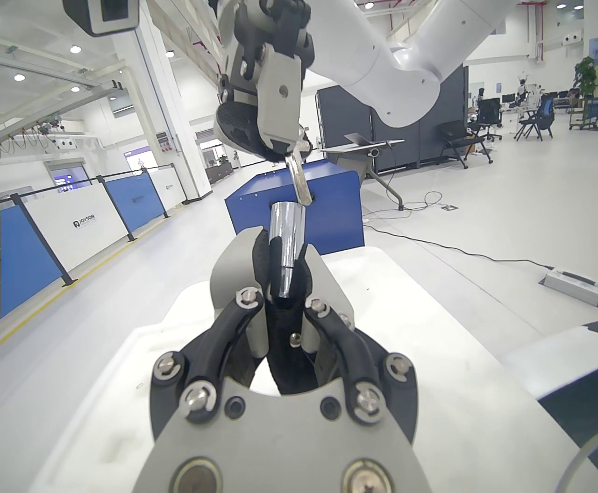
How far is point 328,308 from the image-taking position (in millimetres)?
90

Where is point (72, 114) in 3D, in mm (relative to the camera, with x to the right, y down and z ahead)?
(-5746, -3672, 5507)

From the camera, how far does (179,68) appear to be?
624.6cm

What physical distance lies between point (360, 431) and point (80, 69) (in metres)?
7.544

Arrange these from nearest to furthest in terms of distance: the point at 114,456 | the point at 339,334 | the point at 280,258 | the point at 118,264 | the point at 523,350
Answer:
the point at 339,334 < the point at 280,258 < the point at 114,456 < the point at 523,350 < the point at 118,264

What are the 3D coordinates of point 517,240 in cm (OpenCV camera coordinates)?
(167.2, -7.6, 151.0)

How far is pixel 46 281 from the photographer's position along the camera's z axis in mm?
2427

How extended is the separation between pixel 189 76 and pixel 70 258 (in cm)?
651.3

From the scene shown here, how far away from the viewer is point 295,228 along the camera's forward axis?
0.125 m

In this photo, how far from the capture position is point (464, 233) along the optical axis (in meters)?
1.761

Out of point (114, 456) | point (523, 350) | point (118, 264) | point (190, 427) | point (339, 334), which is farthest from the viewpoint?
point (118, 264)

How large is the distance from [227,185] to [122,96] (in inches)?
133.23

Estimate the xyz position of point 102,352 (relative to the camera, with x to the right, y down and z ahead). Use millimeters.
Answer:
(-1202, 663, 1392)

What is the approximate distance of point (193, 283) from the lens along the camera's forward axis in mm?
1982

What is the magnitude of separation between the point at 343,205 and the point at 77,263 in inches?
147.01

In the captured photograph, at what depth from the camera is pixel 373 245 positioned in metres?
1.937

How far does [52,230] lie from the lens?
2609 millimetres

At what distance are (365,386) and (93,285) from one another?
10.789 feet

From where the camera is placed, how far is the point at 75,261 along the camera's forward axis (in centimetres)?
286.4

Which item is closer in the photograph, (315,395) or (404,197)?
(315,395)

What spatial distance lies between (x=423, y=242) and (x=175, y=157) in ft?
19.754

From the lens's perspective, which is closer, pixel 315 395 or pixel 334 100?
pixel 315 395

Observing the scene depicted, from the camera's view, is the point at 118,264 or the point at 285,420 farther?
the point at 118,264
